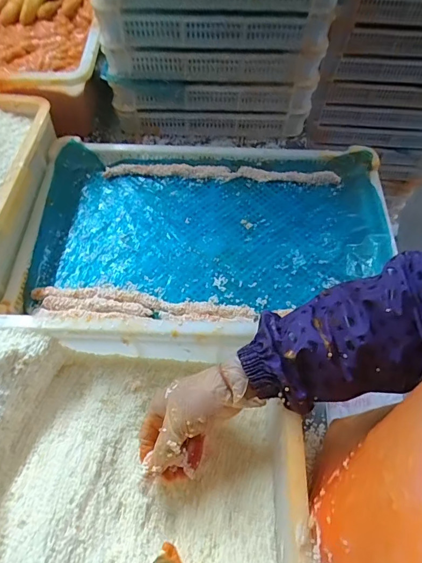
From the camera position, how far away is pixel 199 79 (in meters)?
0.795

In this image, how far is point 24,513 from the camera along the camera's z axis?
412 mm

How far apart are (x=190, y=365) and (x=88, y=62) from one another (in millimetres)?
642

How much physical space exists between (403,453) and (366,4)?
3.397 feet

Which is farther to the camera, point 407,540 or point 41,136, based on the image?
point 41,136

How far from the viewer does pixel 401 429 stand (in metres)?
0.281

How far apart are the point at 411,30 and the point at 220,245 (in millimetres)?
716

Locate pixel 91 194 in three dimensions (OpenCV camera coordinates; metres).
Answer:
(-0.236, -0.170, 0.772)

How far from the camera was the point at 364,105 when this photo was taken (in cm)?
98.5

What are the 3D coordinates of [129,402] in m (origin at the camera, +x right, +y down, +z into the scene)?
(-0.109, 0.160, 0.522)

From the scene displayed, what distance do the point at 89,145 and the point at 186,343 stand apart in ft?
1.671

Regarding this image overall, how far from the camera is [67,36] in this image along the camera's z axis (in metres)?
0.903

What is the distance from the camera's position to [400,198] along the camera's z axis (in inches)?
49.14

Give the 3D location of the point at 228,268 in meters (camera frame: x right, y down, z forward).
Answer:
(0.029, -0.021, 0.664)

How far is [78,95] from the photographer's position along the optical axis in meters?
0.814

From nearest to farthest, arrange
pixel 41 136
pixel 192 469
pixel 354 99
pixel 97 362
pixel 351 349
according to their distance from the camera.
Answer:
pixel 351 349
pixel 192 469
pixel 97 362
pixel 41 136
pixel 354 99

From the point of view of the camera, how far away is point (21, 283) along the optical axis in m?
0.624

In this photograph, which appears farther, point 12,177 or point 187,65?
point 187,65

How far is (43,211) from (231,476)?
1.747 ft

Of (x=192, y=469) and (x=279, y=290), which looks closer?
(x=192, y=469)

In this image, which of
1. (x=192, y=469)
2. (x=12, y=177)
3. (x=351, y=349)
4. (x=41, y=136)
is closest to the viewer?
(x=351, y=349)

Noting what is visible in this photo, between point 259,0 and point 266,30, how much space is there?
0.049 m

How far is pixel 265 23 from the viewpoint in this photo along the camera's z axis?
28.68 inches
